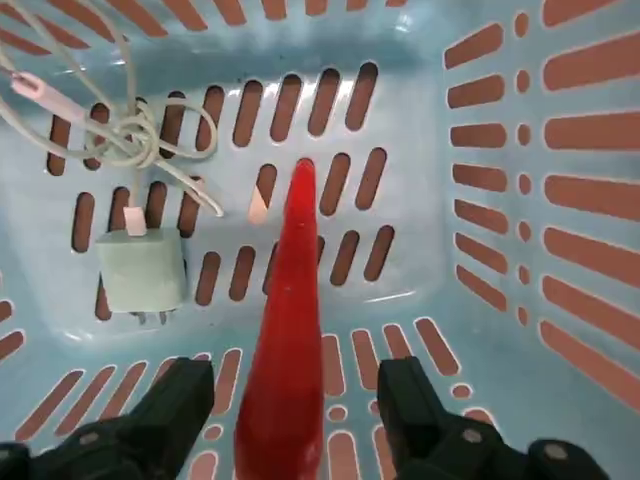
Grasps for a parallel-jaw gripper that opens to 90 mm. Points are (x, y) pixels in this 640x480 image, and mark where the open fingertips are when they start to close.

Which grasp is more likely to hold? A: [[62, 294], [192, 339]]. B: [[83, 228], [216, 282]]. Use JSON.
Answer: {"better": "B", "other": "slips"}

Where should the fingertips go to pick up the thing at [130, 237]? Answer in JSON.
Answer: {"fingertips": [[79, 272], [221, 253]]}

